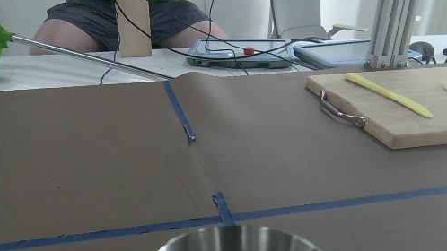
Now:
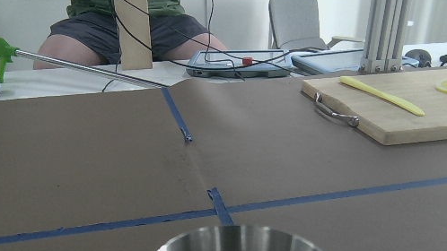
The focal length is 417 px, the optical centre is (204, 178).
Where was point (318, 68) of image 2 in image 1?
[320, 60]
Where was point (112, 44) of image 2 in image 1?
[110, 30]
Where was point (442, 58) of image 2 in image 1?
[445, 51]
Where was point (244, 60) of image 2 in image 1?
[245, 50]
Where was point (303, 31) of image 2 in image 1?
[304, 19]
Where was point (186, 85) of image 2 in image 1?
[188, 78]
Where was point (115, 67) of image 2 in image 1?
[113, 55]
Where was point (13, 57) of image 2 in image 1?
[8, 43]
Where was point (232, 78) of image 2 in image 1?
[234, 69]
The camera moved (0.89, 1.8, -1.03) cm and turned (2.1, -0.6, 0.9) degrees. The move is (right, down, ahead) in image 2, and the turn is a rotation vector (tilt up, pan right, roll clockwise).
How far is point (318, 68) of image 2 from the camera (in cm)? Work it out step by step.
Same point in image 1: (320, 60)
Lens distortion: small
Without the rotation = (320, 60) rotated by (-2.1, 0.6, -0.9) degrees = (322, 74)
Parallax in y = 74 - 68 = 6 px, too small to triangulate
Depth ~ 111.8 cm
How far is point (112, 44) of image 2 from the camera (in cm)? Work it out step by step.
Same point in image 1: (110, 30)
Lens distortion: small
Without the rotation = (110, 30) rotated by (-2.1, 0.6, -0.9) degrees = (114, 49)
Parallax in y = 49 - 44 = 5 px, too small to triangulate
Depth ~ 150.4 cm
